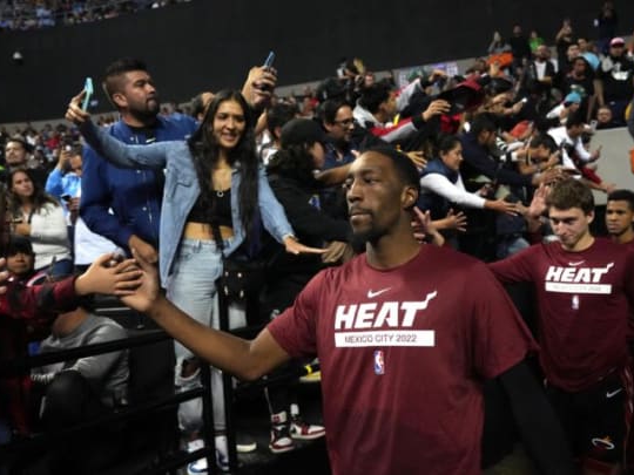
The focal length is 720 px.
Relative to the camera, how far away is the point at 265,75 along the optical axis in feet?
12.9

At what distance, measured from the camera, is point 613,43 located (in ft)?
39.7

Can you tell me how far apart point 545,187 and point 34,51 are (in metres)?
24.9

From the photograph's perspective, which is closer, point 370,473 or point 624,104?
point 370,473

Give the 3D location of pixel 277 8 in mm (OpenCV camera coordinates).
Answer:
(-1184, -6921, 21931)

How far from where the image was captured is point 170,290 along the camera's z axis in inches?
143

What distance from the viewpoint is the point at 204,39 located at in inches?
911

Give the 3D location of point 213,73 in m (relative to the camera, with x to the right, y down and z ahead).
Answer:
(-3.30, -5.24, 23.21)

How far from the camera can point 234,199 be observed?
3.69 metres

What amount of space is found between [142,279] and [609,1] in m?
17.0

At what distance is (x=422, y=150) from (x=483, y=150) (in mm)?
1025

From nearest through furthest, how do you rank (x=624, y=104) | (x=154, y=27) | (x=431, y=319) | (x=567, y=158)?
1. (x=431, y=319)
2. (x=567, y=158)
3. (x=624, y=104)
4. (x=154, y=27)

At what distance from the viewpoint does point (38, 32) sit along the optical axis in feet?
84.8

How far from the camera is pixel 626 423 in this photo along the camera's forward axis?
4.37 metres

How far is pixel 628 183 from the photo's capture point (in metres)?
10.9

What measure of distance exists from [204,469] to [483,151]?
3.86 metres

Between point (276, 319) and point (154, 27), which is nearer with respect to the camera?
point (276, 319)

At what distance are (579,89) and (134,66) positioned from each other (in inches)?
371

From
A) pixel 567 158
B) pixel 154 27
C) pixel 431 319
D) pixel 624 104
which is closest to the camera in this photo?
pixel 431 319

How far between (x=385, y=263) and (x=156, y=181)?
198 centimetres

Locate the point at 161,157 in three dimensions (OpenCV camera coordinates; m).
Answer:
(-0.80, -0.41, 3.76)

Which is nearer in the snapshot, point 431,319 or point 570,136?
point 431,319

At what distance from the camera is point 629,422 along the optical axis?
14.4 feet
